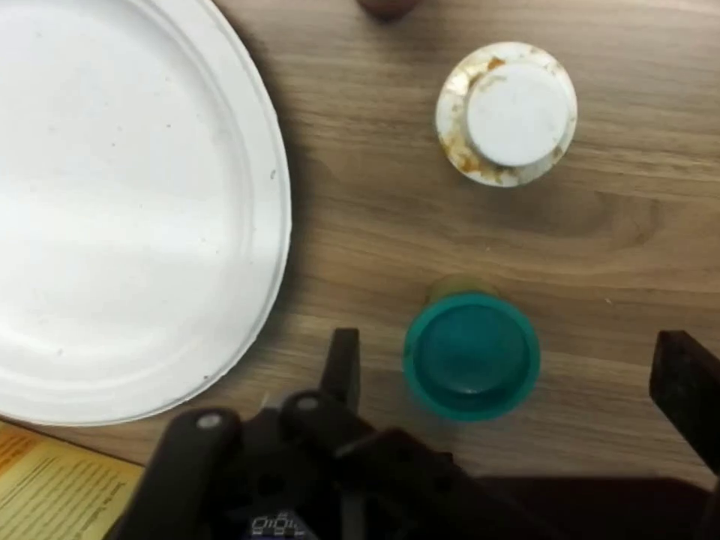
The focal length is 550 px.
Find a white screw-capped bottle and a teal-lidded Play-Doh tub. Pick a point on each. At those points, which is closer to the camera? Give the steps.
White screw-capped bottle: at (518, 112), depth ≈ 14.1 cm
Teal-lidded Play-Doh tub: at (472, 356), depth ≈ 20.5 cm
Depths: 14.1 < 20.5
Closer to the camera: white screw-capped bottle
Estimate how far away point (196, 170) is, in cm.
24.2
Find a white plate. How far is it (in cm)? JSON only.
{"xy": [110, 225], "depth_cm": 25.1}
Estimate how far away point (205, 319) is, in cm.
25.1
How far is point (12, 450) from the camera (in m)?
0.26
